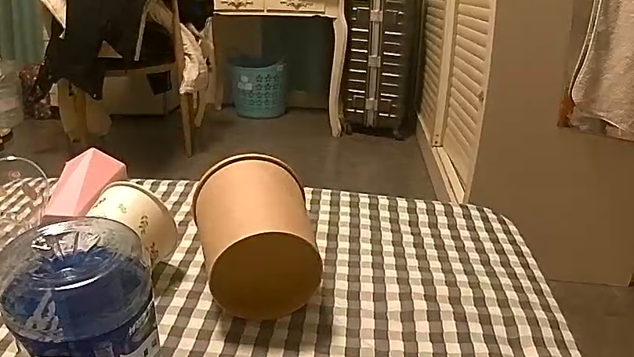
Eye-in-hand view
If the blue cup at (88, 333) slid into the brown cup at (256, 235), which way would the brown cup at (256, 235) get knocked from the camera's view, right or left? right
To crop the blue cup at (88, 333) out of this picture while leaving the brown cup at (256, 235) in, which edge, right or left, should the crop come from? left
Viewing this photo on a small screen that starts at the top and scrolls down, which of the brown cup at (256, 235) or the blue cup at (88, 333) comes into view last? the blue cup
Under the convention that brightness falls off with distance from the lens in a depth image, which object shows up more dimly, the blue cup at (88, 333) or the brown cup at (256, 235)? the brown cup
